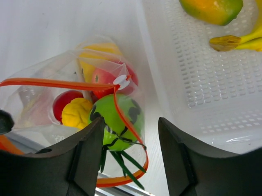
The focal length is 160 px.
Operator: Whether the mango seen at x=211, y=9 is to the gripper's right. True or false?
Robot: True.
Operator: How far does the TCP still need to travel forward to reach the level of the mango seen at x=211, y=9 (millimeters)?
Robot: Close to 198 mm.
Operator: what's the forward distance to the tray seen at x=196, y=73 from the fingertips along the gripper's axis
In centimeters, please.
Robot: Estimated 16.8 cm.
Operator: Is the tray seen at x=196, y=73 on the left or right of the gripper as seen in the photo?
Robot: Right, as far as I can tell.
